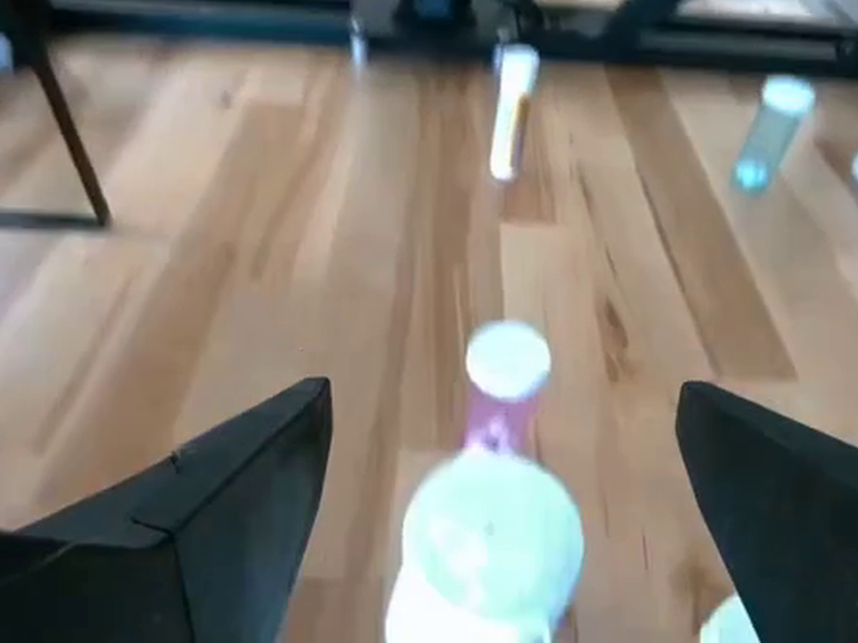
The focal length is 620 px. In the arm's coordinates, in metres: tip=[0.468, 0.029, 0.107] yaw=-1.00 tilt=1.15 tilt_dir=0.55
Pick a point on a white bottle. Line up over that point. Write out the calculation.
White bottle: pixel (486, 540)
Going straight down, the gripper lands at: (501, 502)
Offset right in the image ≈ -0.004 m
Offset up in the image ≈ -0.008 m
Image right, in the arm's axes = (cos(yaw), sin(yaw)) = (cos(-1.00), sin(-1.00)) = (0.540, -0.841)
Image up, in the arm's axes = (-sin(yaw), cos(yaw)) = (0.841, 0.540)
Move = offset right * image right + offset up * image up = -0.004 * (0.540, -0.841) + (-0.008) * (0.841, 0.540) = (-0.009, -0.001) m
Target = tip + move = (0.468, 0.029) + (-0.009, -0.001) = (0.459, 0.028) m
Distance to move = sqrt((-0.009)^2 + (-0.001)^2) = 0.009 m
Lined up already (within 0.02 m)? 0.009 < 0.02, so yes
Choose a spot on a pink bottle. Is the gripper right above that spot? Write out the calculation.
Pink bottle: pixel (503, 384)
Going straight down, the gripper lands at: (501, 502)
Offset right in the image ≈ 0.006 m
Offset up in the image ≈ 0.056 m
Image right, in the arm's axes = (cos(yaw), sin(yaw)) = (cos(-1.00), sin(-1.00)) = (0.540, -0.841)
Image up, in the arm's axes = (-sin(yaw), cos(yaw)) = (0.841, 0.540)
Move = offset right * image right + offset up * image up = 0.006 * (0.540, -0.841) + 0.056 * (0.841, 0.540) = (0.050, 0.025) m
Target = tip + move = (0.468, 0.029) + (0.050, 0.025) = (0.518, 0.054) m
Distance to move = sqrt(0.050^2 + 0.025^2) = 0.056 m
Lined up (within 0.02 m)? 0.056 >= 0.02, so no
